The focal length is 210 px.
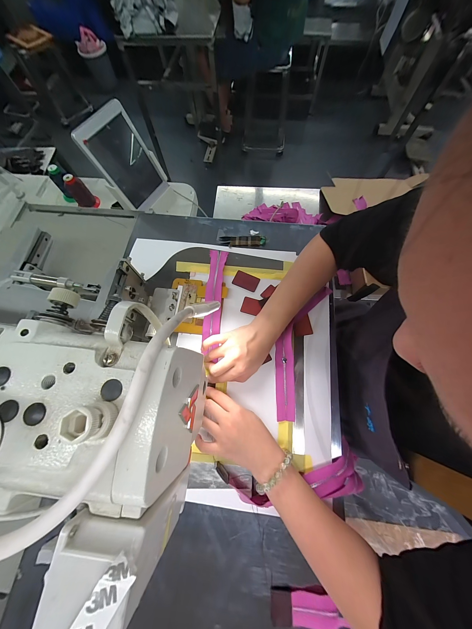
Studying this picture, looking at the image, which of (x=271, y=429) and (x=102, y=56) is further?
(x=102, y=56)

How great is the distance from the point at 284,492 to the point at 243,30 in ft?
6.609

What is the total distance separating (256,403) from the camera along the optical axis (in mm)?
364

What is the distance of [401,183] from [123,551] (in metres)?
1.352

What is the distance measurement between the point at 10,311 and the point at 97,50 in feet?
8.804

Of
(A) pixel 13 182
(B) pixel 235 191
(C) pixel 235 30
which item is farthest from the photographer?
(C) pixel 235 30

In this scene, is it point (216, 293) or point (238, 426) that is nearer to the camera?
point (238, 426)

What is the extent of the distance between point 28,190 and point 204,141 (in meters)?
1.567

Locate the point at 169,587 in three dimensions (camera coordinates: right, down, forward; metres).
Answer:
(-0.089, 0.367, 0.283)

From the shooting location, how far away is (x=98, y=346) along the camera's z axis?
0.473 ft

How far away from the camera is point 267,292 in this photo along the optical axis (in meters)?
0.434

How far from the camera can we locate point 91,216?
518 millimetres

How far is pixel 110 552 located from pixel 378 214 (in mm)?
432

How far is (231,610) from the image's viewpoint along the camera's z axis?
0.281 m

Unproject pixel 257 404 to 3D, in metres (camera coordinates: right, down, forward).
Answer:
(0.037, 0.156, 0.364)

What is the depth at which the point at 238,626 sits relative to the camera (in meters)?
0.277

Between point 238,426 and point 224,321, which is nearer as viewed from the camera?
point 238,426

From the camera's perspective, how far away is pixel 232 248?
474 millimetres

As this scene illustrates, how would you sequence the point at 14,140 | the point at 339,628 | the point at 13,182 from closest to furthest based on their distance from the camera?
the point at 339,628 < the point at 13,182 < the point at 14,140

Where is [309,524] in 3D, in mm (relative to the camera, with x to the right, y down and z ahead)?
(89, 255, 256)

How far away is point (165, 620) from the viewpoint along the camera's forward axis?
275 millimetres

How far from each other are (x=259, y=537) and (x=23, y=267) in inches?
23.64

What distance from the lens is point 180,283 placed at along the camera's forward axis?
0.435 meters
